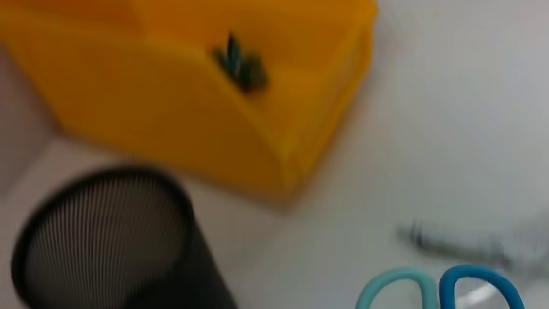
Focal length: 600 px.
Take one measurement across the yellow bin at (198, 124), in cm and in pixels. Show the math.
Actual span ~ 22.2 cm
Edge pixels: (36, 89), (358, 89)
Apparent span = 358 - 36 = 322 px
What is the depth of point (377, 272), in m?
0.36
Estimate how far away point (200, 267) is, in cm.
27.5
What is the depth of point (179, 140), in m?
0.38
